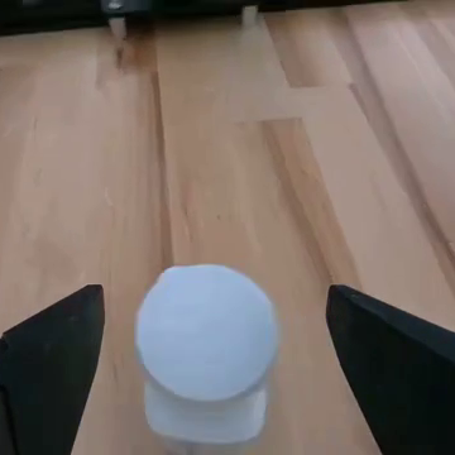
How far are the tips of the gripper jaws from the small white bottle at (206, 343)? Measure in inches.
Close to 0.5 inches.
